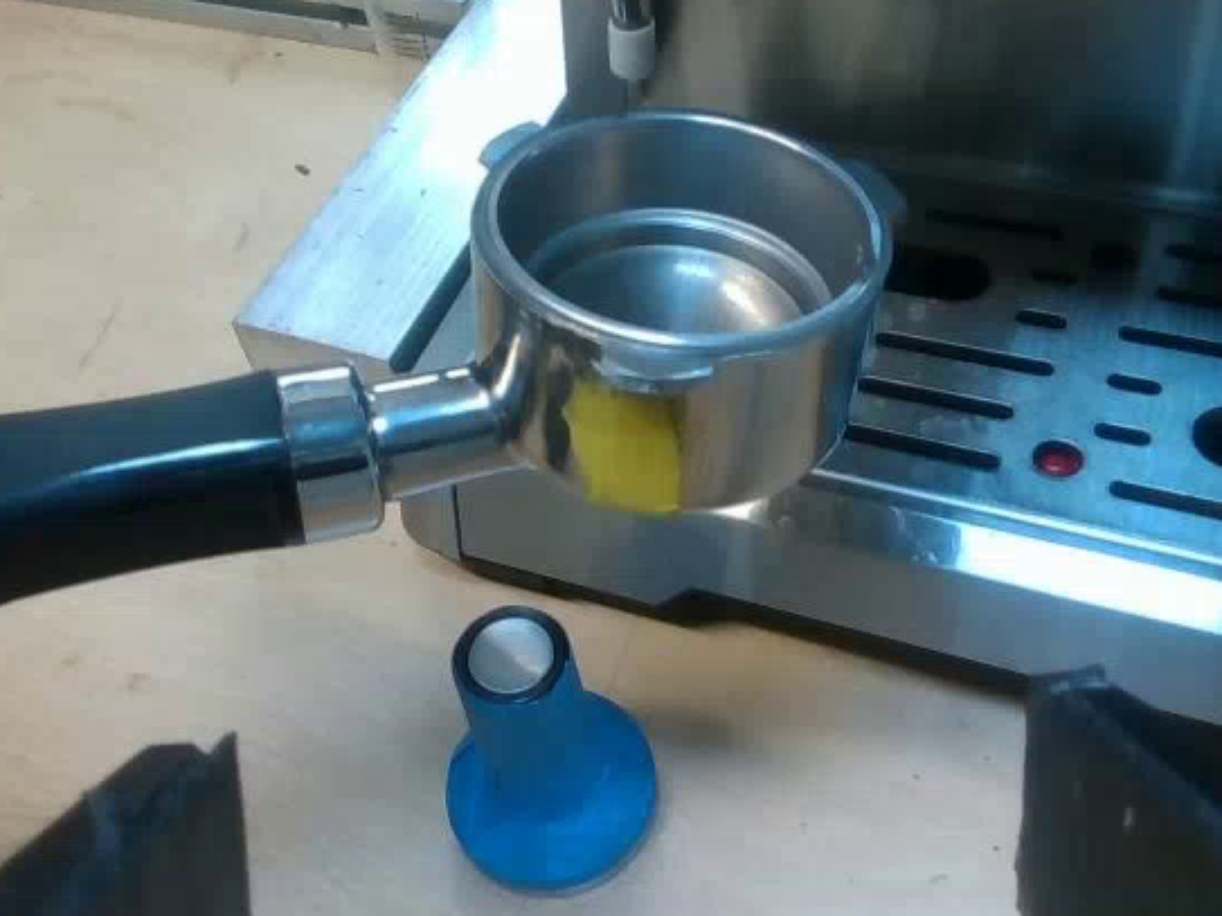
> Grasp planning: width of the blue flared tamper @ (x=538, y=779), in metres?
About 0.047 m.
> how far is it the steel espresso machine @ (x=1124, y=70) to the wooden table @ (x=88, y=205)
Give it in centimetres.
About 35.3 cm, straight-line.
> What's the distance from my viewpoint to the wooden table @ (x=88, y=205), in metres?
Maybe 0.502 m.
